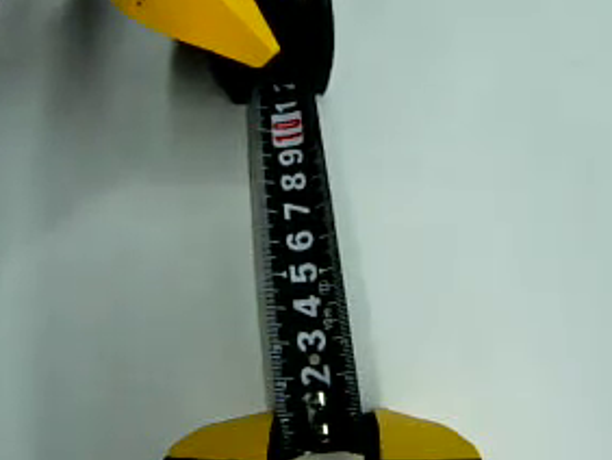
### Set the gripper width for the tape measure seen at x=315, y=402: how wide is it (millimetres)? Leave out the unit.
22

